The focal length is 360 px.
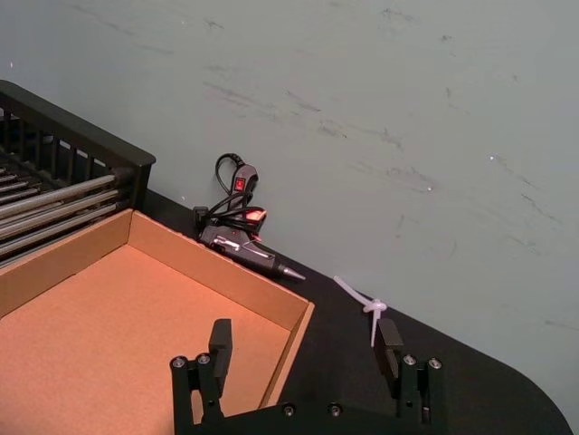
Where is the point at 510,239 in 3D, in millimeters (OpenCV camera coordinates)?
(218, 17, 352)

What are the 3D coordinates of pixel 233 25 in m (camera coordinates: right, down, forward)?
(-0.060, -0.204, 0.366)

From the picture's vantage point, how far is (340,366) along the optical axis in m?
0.319

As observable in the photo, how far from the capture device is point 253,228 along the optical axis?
389 millimetres

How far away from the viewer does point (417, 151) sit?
0.350 meters

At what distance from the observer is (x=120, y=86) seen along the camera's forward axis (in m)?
0.434

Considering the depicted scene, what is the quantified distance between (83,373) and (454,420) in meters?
0.302

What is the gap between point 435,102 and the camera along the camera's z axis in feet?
1.084

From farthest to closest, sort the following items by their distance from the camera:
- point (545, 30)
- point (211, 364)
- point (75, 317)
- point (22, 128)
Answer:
point (22, 128) → point (545, 30) → point (75, 317) → point (211, 364)

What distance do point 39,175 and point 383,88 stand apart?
367mm

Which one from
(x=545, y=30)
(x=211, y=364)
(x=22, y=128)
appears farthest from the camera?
(x=22, y=128)

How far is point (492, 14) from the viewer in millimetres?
295

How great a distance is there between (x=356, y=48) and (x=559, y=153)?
8.12 inches

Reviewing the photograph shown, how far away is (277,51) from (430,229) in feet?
0.794

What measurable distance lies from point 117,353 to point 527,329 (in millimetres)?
399

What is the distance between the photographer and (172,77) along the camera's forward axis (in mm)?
408

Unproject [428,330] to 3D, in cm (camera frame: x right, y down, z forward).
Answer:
(15.6, 12.2, 40.5)

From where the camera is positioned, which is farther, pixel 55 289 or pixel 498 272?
pixel 498 272

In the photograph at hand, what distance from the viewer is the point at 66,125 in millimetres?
344

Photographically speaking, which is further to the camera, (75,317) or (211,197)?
(211,197)

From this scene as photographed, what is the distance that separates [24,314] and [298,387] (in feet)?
0.694

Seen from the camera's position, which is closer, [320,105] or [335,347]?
[335,347]

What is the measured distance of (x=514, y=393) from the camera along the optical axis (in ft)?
1.209
